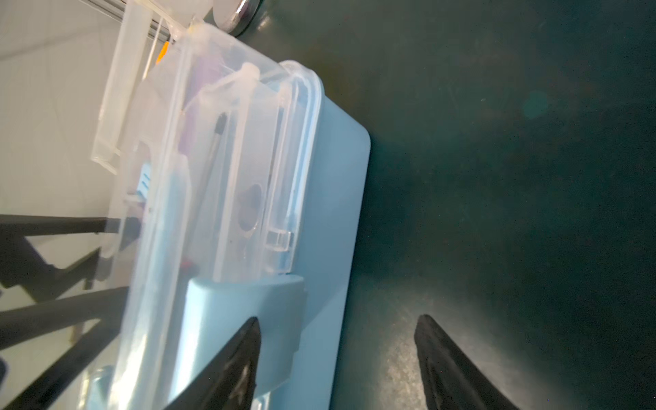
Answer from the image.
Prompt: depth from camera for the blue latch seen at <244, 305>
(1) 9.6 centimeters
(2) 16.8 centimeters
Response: 1

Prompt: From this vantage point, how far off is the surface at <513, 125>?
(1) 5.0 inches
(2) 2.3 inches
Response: 1

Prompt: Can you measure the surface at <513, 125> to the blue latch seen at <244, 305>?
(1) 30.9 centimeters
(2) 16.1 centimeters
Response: 2

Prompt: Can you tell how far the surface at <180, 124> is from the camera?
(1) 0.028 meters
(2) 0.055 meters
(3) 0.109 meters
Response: 3

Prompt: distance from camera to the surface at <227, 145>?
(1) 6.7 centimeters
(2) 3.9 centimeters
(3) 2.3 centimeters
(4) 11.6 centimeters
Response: 4

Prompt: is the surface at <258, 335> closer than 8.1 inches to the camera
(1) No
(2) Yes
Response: 2

